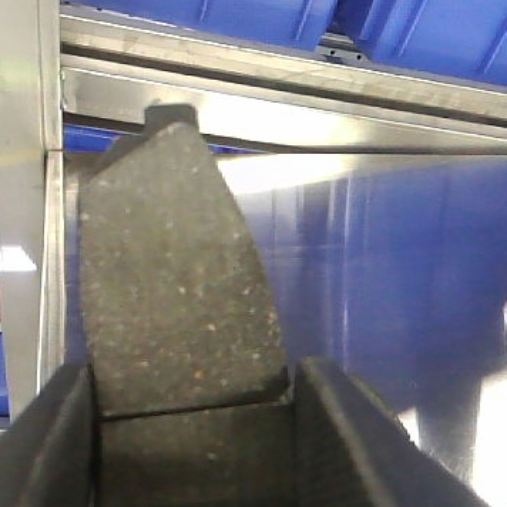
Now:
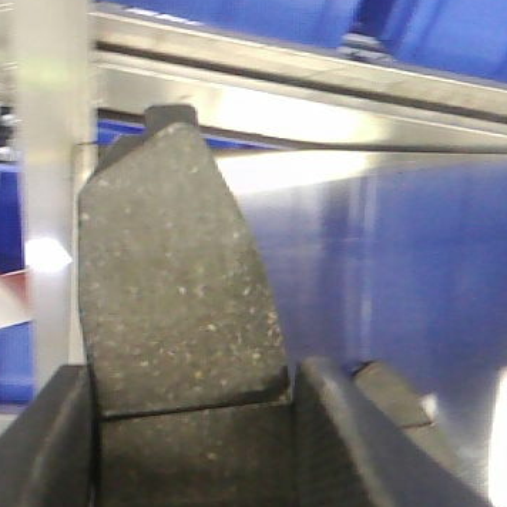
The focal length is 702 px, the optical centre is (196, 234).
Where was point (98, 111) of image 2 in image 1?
[67, 116]
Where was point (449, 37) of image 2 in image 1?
[425, 38]
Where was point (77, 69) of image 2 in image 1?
[46, 72]
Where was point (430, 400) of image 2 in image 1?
[409, 414]
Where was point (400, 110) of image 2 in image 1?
[377, 111]
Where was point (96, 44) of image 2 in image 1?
[65, 47]
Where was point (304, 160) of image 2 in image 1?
[280, 164]
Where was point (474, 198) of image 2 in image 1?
[453, 201]
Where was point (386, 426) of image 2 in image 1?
on the gripper
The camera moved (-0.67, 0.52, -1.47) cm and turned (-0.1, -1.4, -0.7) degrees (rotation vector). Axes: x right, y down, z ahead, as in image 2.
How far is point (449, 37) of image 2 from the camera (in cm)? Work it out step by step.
Same point in image 1: (425, 38)
Lens distortion: small
With the camera's turn undone = (425, 38) rotated by (0.1, 1.4, 0.7) degrees = (447, 38)
Disparity in x = 447 - 449 = -2 px, too small to triangulate
Depth ≈ 72.0 cm
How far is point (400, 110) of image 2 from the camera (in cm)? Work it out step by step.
Same point in image 1: (377, 111)
Lens distortion: small
With the camera's turn undone = (377, 111) rotated by (0.1, 1.4, 0.7) degrees = (397, 111)
Disparity in x = 397 - 400 = -3 px, too small to triangulate
Depth ≈ 66.7 cm
